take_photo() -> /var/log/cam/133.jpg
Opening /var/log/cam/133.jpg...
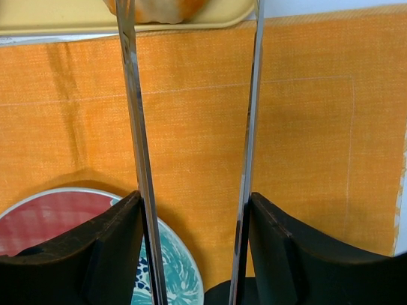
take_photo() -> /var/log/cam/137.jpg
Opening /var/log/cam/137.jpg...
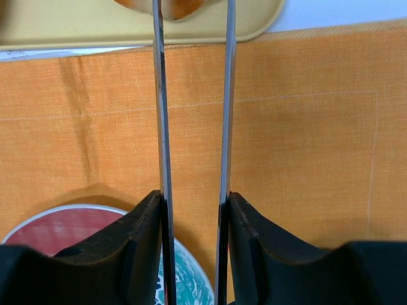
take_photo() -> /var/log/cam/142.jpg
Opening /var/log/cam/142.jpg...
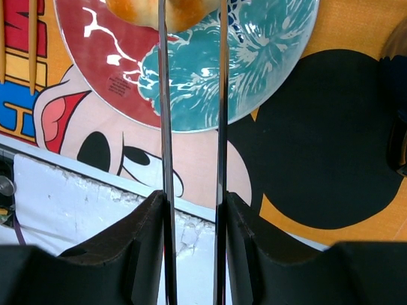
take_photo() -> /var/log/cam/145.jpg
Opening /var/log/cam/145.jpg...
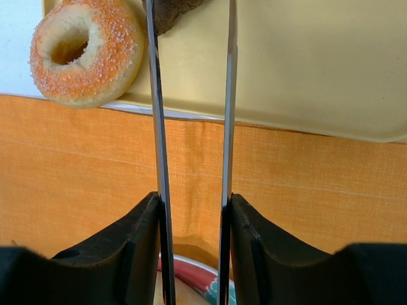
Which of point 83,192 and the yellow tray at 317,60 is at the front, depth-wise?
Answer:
the yellow tray at 317,60
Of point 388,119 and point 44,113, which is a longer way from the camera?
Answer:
point 44,113
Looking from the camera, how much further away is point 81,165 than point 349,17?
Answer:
3.4 in
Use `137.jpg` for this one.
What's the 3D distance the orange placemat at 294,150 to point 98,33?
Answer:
7.2 in
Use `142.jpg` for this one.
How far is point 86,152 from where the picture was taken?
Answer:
13.0 in
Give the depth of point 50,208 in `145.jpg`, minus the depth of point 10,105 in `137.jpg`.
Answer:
2.7 in
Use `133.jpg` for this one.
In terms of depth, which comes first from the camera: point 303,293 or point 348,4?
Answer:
point 303,293
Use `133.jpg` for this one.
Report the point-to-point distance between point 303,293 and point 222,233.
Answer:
8.5 in
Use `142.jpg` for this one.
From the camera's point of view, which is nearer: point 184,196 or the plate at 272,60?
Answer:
the plate at 272,60
